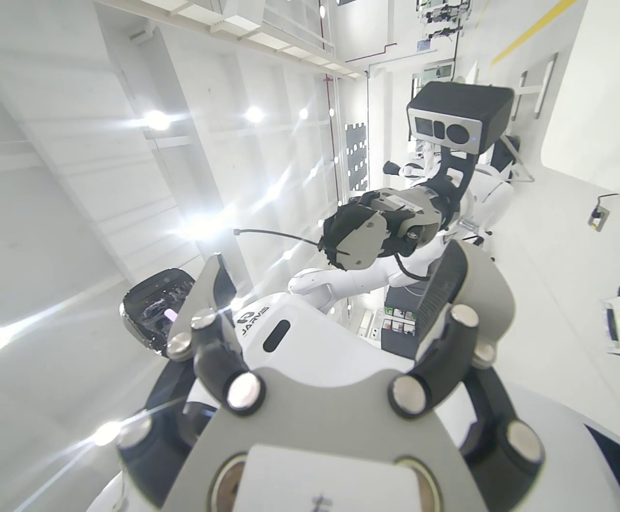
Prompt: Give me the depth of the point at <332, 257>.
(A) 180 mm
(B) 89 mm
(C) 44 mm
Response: (A)

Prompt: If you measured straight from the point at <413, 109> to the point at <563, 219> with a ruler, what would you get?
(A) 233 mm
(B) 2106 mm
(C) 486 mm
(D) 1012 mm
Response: (B)

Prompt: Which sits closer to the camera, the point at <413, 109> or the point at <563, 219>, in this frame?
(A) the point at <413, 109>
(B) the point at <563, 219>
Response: (A)

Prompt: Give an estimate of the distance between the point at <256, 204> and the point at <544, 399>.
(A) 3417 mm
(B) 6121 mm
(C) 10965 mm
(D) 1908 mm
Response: (B)

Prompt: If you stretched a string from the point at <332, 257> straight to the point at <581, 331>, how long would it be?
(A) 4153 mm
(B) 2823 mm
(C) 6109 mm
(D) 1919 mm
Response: (D)

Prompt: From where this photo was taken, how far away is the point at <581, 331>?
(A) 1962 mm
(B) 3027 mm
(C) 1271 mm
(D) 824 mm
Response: (C)

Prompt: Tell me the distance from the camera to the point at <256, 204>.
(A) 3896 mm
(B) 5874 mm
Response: (B)

